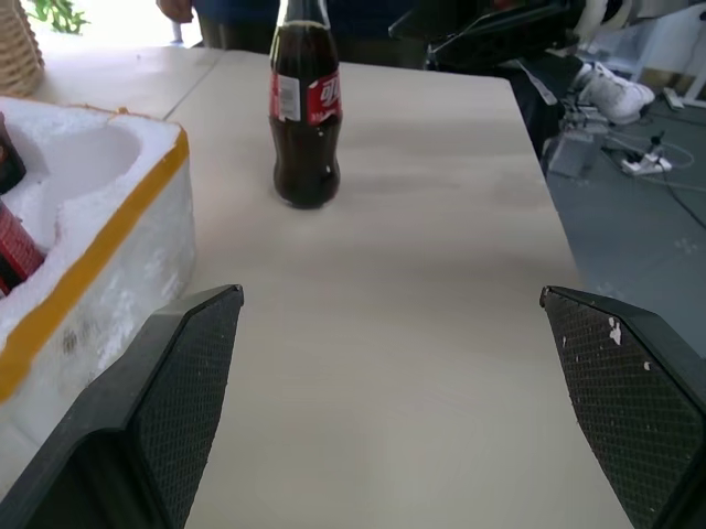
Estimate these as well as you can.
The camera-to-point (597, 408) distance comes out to 3.2 in.
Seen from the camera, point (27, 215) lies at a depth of 8.7 in.
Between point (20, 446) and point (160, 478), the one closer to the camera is point (160, 478).
